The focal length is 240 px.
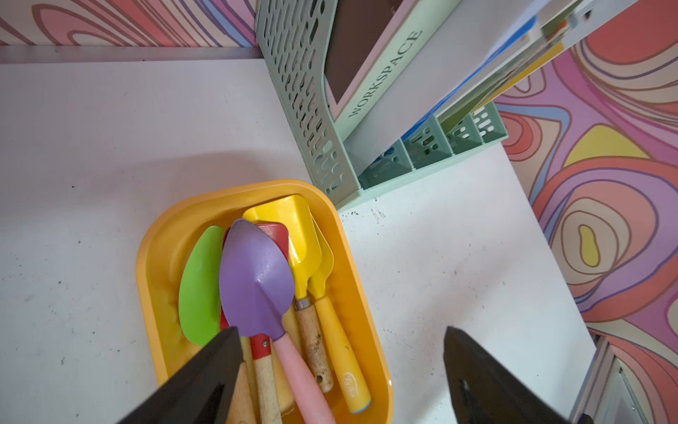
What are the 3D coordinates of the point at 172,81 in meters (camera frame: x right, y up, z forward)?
(-0.187, 0.133, 0.265)

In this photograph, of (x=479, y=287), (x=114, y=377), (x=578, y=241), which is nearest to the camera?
(x=114, y=377)

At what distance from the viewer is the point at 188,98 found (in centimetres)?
26.8

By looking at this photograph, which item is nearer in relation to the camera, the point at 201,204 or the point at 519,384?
the point at 519,384

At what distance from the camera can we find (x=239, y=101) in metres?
0.29

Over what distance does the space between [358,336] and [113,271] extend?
0.23m

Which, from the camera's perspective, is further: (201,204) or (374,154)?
(374,154)

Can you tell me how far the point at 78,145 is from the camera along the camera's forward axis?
0.708 feet

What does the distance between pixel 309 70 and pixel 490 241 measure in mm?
422

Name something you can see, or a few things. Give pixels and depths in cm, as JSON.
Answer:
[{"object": "storage box", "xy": [146, 264], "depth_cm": 16.4}, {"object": "mint file organizer", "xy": [311, 110], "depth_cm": 26.2}]

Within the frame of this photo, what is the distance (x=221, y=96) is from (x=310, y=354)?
29.0cm

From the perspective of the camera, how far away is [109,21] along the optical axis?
9.64 inches

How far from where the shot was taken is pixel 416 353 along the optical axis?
0.32 meters

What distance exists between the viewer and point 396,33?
6.14 inches

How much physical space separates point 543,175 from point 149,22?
0.77m

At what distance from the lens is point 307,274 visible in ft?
0.85

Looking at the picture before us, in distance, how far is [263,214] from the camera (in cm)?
24.1

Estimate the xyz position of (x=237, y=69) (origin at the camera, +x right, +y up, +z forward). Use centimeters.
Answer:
(-13.1, 16.6, 30.3)
